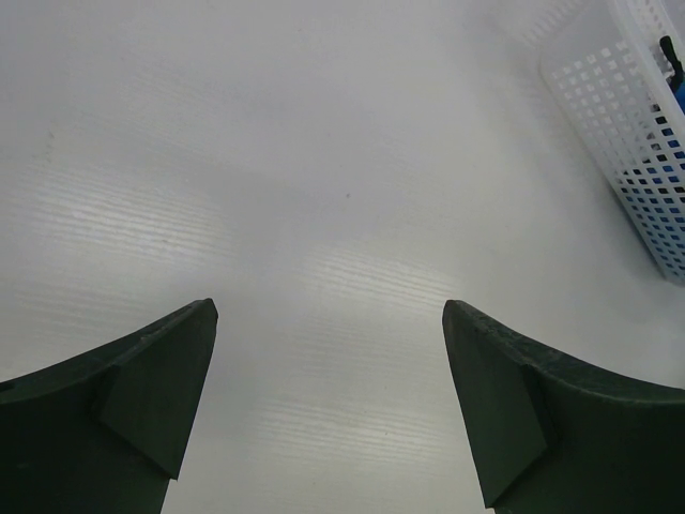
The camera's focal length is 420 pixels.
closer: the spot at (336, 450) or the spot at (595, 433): The spot at (595, 433)
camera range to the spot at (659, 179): 342 millimeters
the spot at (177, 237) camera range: 267 millimeters
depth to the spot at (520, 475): 89 millimeters
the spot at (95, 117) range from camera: 252 millimeters
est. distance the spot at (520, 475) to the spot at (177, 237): 238 millimeters
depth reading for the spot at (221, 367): 275 millimeters
